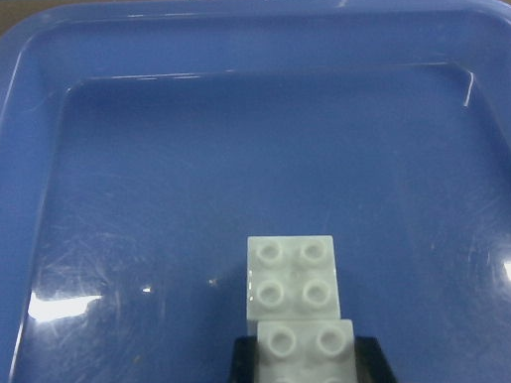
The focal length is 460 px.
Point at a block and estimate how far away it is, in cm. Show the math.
Location: (293, 285)
Endpoints: (248, 285), (336, 282)
Span in pixels = √((336 - 248)² + (285 - 282)²) = 88 px
Real span ≈ 3.1 cm
Distance = focal length · real span / span in pixels = 460 · 3.1 / 88 = 16.2 cm
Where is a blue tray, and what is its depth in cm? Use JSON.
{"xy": [141, 136], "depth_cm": 22.2}
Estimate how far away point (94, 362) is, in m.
0.163
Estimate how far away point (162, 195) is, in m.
0.203
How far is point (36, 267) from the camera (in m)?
0.183
